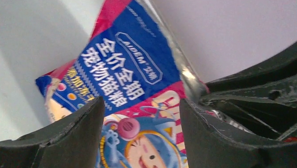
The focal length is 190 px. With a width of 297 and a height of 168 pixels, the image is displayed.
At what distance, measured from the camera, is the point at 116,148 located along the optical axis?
10.52 inches

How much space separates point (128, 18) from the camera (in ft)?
0.628

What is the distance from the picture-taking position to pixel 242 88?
177 millimetres

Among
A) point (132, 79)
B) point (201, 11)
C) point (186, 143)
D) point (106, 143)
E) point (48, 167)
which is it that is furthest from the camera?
point (201, 11)

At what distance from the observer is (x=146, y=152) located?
24.6cm

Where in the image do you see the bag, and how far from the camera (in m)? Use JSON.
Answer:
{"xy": [127, 66], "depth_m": 0.221}

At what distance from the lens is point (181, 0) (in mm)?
615

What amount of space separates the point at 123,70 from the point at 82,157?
5.37 inches

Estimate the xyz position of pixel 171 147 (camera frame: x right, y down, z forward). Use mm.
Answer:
(28, 77, 232)

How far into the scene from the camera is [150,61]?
20.8 centimetres

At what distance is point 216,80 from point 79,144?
161 millimetres

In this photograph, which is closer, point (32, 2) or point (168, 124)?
point (168, 124)

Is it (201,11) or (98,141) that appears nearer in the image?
(98,141)

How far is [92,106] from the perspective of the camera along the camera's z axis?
0.121 m

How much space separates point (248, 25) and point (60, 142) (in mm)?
592

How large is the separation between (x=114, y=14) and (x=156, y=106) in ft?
0.378

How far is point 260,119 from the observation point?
0.579ft

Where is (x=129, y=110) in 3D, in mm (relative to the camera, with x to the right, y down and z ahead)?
(-24, 33, 243)
